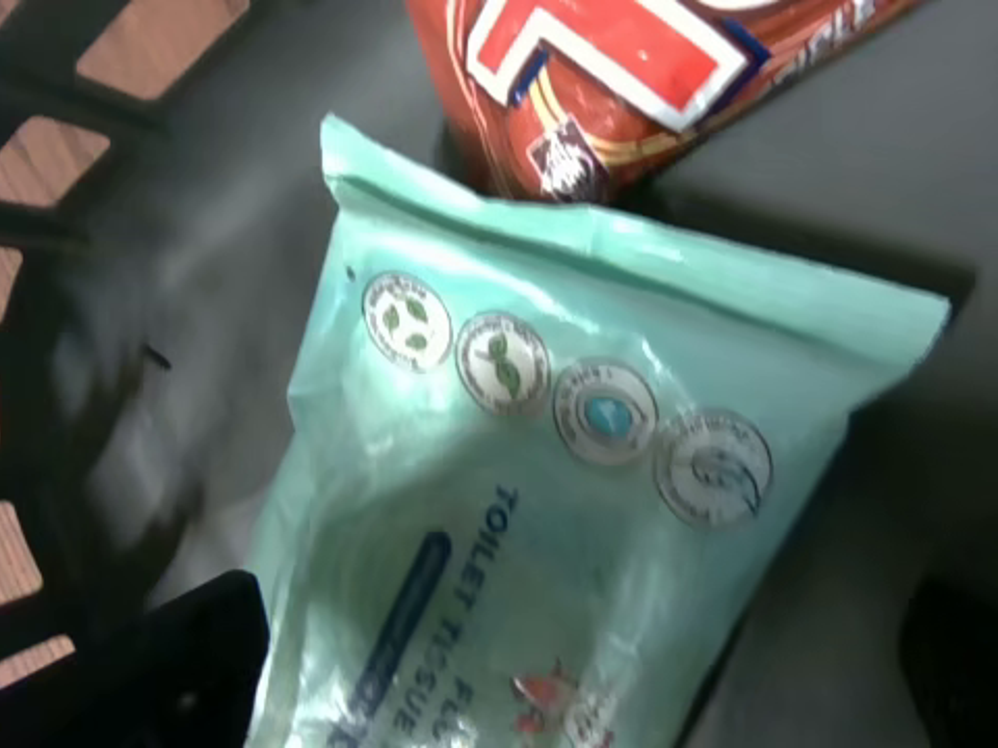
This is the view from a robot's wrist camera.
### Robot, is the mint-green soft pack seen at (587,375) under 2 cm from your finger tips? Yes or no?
no

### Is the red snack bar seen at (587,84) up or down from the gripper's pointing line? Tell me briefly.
Move up.

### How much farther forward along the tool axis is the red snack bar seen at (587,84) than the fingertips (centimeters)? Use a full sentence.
The forward distance from the fingertips along the tool axis to the red snack bar seen at (587,84) is 2 cm.

